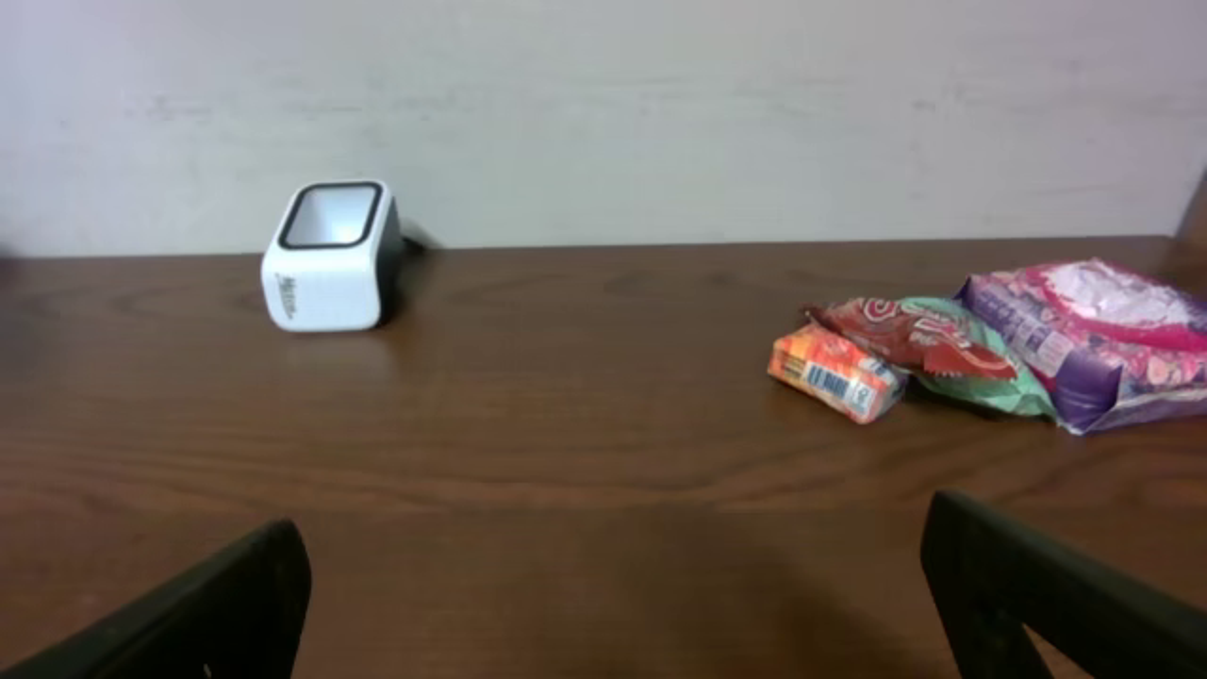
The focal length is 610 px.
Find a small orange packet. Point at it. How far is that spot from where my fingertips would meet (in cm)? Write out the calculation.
Where the fingertips would meet: pixel (596, 561), depth ≈ 9.5 cm
Small orange packet: pixel (836, 370), depth ≈ 37.5 cm
Ahead = object depth - fingertip depth = 37.5 - 9.5 = 28.0 cm
Right of the fingertips ≈ 14.7 cm
Down from the fingertips ≈ -1.4 cm
Total distance = sqrt(ahead^2 + right^2 + down^2) = sqrt(28.0^2 + 14.7^2 + (-1.4)^2) = 31.7 cm
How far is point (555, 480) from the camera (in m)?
0.343
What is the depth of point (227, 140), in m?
0.579
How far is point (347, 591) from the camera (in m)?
0.285
